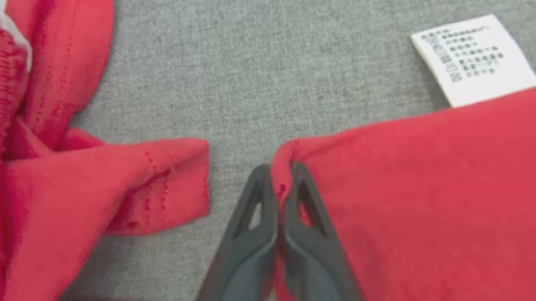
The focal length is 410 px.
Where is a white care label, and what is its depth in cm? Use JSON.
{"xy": [472, 58], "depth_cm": 11.8}
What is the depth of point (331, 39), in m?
0.133
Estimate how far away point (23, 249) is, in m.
0.098
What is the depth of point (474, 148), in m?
0.113
